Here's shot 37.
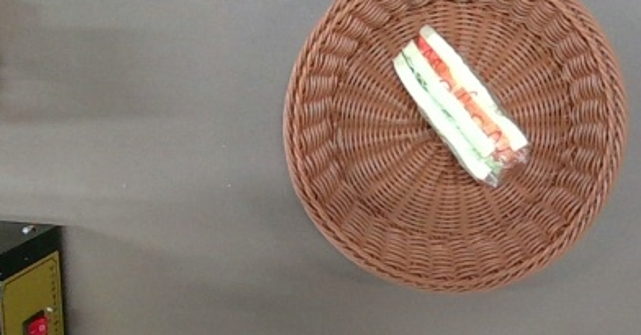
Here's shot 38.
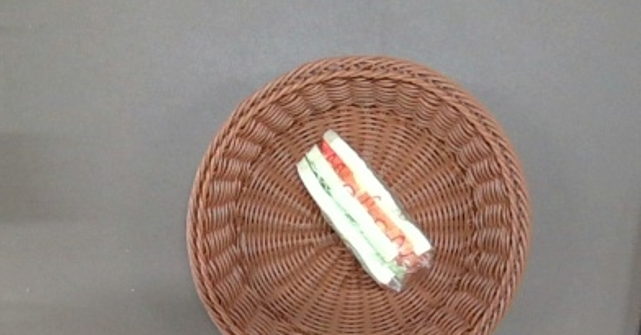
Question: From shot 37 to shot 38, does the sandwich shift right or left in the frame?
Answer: left

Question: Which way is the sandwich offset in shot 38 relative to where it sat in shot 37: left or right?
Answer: left

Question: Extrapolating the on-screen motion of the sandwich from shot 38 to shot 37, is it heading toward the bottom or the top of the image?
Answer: the top

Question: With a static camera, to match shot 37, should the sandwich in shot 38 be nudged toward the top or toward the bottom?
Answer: toward the top

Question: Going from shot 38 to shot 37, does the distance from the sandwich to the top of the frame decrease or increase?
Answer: decrease

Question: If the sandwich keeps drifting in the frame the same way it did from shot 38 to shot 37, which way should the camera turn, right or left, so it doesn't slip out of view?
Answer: right

